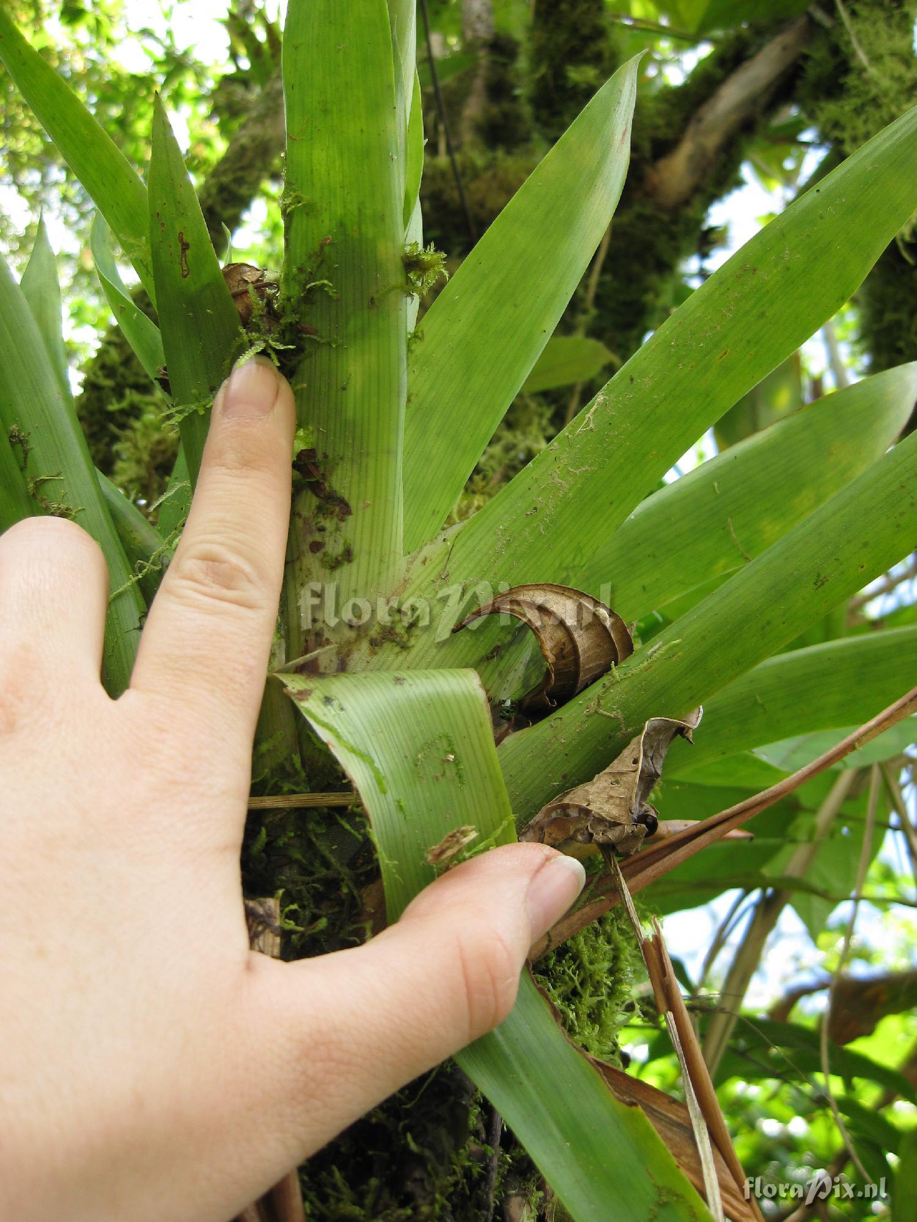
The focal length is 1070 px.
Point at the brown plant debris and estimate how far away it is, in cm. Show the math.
Pixel: (614, 795)
Edges: (544, 843), (700, 715)
Size in pixels = sqrt((700 - 544)^2 + (843 - 715)^2) = 202 px
True size ≈ 4.1 cm
Distance = focal length * true size / size in pixels = 1070 * 4.1 / 202 = 21.7 cm
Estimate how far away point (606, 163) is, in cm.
26.1
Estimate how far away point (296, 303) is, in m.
0.225
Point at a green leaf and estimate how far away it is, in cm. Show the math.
Pixel: (507, 305)
Edges: (405, 544), (636, 60)
Size in pixels = sqrt((636 - 405)^2 + (544 - 60)^2) = 536 px
True size ≈ 12.7 cm
Distance = focal length * true size / size in pixels = 1070 * 12.7 / 536 = 25.4 cm
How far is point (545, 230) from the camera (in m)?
0.254
